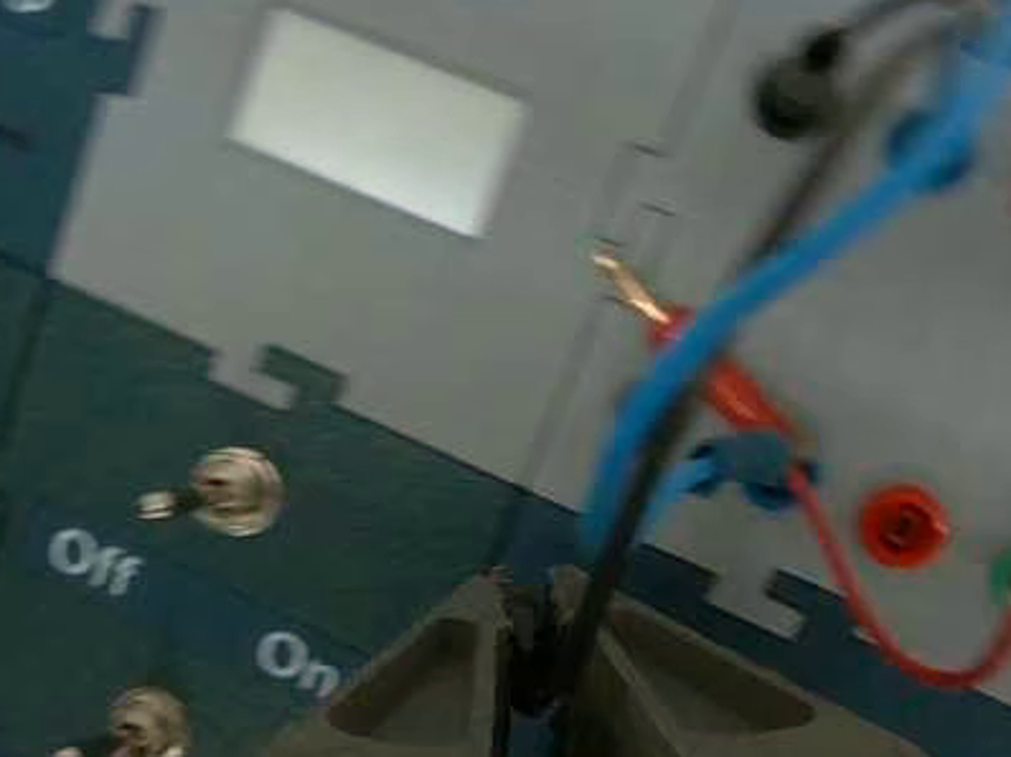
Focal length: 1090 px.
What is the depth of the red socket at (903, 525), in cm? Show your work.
Physical size ≈ 1.4 cm
Endpoints: (857, 525), (948, 525)
Size in the image = 948 − 857 = 91 px
Distance = focal length × physical size / size in the image = 1090 × 1.4 / 91 = 16.8 cm
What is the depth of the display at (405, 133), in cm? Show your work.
Physical size ≈ 5.1 cm
Endpoints: (248, 70), (507, 174)
Size in the image = √((507 − 248)² + (174 − 70)²) = 279 px
Distance = focal length × physical size / size in the image = 1090 × 5.1 / 279 = 19.9 cm
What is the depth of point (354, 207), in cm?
19.3
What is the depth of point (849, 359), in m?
0.179
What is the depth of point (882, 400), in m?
0.179
